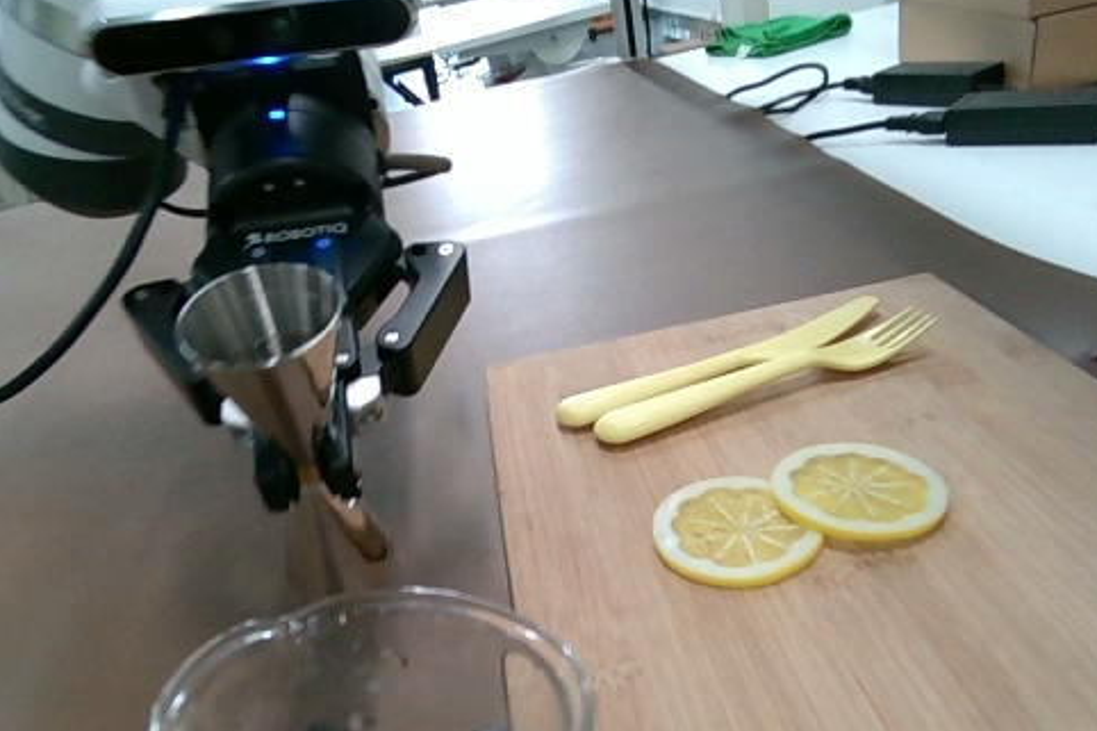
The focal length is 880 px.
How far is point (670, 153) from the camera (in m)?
0.83
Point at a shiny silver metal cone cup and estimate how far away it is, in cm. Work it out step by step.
Pixel: (260, 326)
Edges: (180, 348), (333, 369)
Size in pixels = √((333 − 180)² + (369 − 348)²) = 154 px
Actual size ≈ 4.0 cm
Depth = focal length × actual size / size in pixels = 880 × 4.0 / 154 = 22.9 cm
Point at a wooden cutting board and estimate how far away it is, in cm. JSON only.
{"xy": [968, 700], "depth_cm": 23.1}
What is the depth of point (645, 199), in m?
0.72
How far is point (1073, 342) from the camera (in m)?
0.39
